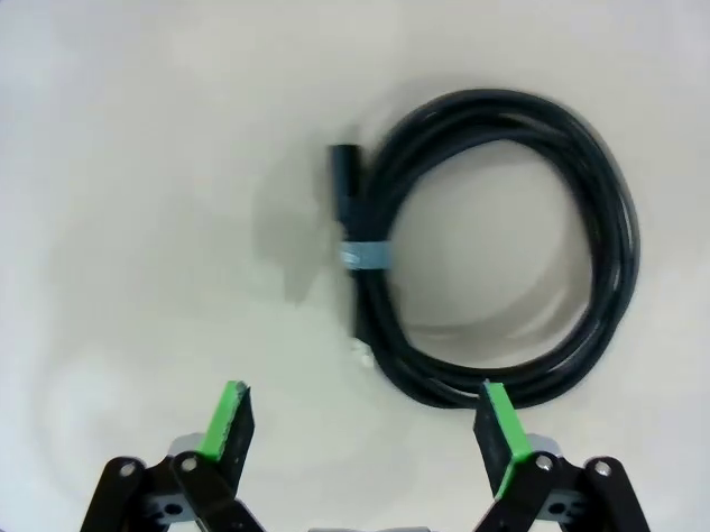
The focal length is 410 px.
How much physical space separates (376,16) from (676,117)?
149 millimetres

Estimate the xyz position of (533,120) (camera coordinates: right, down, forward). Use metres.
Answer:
(0.071, -0.058, 0.145)

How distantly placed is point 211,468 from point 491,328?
14.2cm

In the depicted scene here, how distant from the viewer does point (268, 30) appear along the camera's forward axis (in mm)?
154

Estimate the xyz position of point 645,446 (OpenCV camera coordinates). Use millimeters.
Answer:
(193, 118, 201)

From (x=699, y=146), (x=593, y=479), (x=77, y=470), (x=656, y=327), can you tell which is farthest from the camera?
(x=77, y=470)

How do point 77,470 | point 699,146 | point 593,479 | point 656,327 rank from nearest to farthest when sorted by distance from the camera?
point 593,479 < point 699,146 < point 656,327 < point 77,470

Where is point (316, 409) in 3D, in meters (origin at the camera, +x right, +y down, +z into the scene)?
(-0.021, 0.078, 0.213)

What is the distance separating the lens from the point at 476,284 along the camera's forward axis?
18.1cm

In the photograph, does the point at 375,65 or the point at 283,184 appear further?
the point at 283,184

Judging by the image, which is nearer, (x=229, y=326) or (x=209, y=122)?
(x=209, y=122)

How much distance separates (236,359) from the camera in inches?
8.19

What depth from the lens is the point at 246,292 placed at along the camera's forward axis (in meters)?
0.20

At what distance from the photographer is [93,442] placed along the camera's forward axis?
25.5 cm

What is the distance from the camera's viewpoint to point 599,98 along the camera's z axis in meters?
0.15

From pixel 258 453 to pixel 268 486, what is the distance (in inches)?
1.25

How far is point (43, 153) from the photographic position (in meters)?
0.18

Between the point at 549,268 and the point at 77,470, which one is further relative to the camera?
the point at 77,470

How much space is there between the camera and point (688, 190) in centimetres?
15.2

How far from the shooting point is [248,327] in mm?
201

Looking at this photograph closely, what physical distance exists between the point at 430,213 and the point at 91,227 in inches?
7.11

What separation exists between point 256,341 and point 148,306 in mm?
66

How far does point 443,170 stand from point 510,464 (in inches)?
4.64
